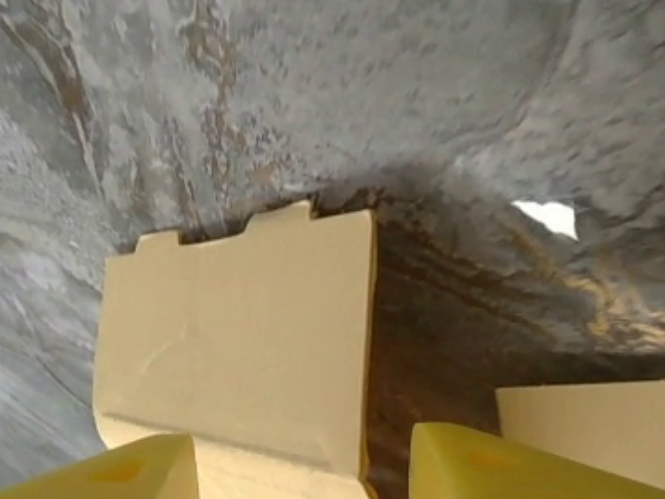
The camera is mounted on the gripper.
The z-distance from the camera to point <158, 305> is 16 cm.
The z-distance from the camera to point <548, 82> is 9 cm.
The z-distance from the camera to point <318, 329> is 12 cm.
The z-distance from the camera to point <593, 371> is 11 cm.
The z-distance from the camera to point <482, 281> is 11 cm.
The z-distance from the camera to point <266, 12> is 11 cm.
